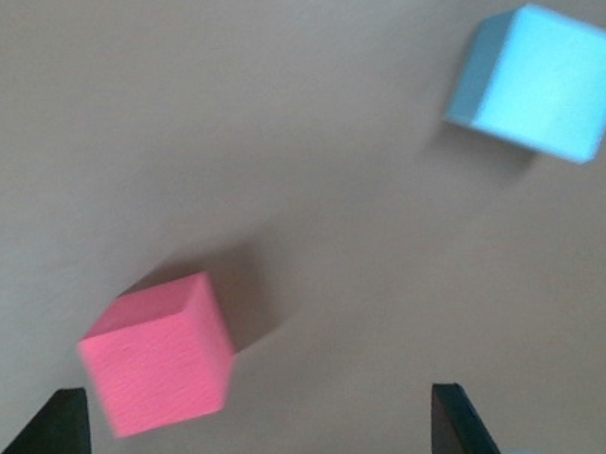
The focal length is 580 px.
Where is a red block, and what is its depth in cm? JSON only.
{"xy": [156, 354], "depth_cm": 30.3}
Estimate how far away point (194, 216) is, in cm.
35.1
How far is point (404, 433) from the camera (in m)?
0.377
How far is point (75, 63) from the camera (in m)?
0.334
